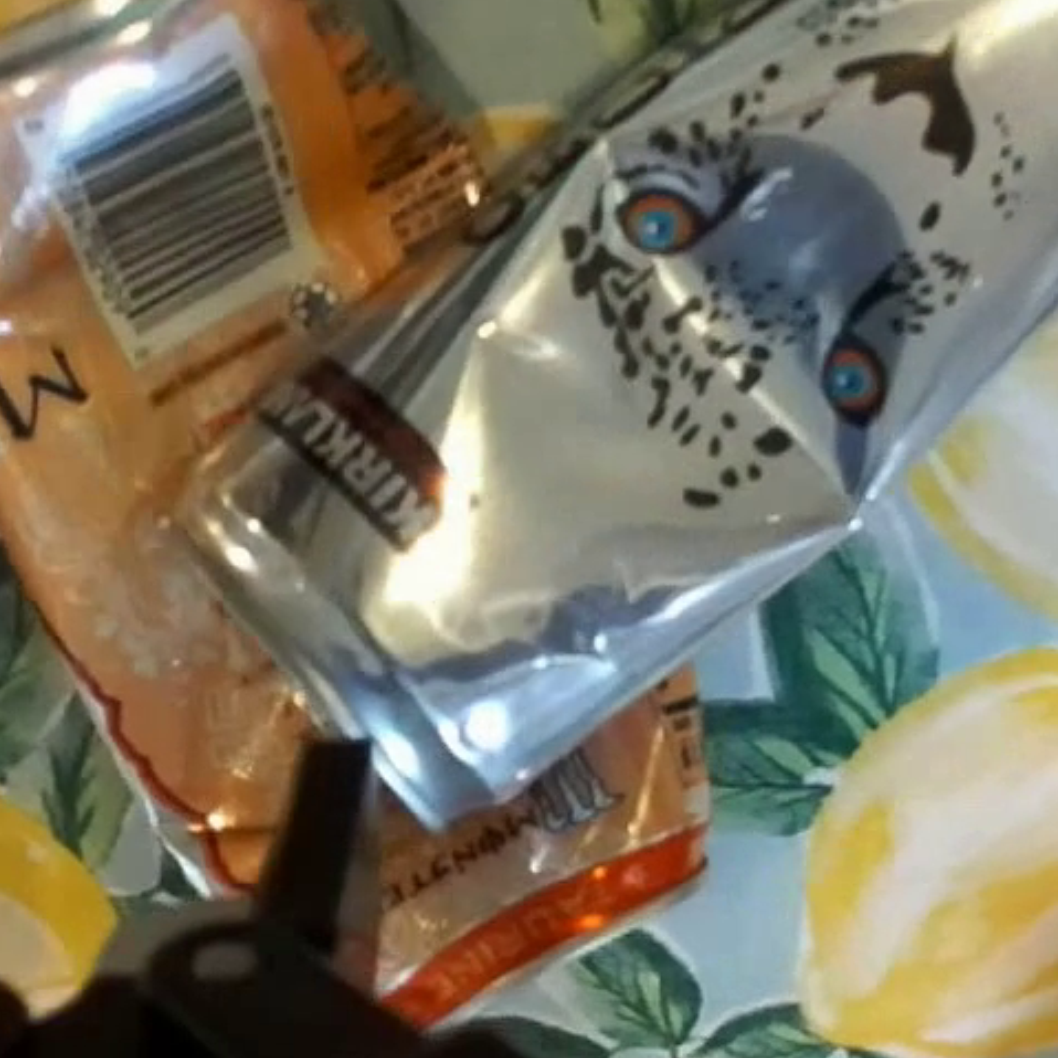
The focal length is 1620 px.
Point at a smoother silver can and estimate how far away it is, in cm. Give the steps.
Location: (599, 431)
Endpoints: (610, 93), (926, 445)
Size in the image = √((926 - 610)² + (445 - 93)²) = 473 px
Actual size ≈ 5.7 cm
Distance = focal length × actual size / size in the image = 1620 × 5.7 / 473 = 19.5 cm
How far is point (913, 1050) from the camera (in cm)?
27.4
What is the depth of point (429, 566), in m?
0.183
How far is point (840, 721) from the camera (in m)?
0.264
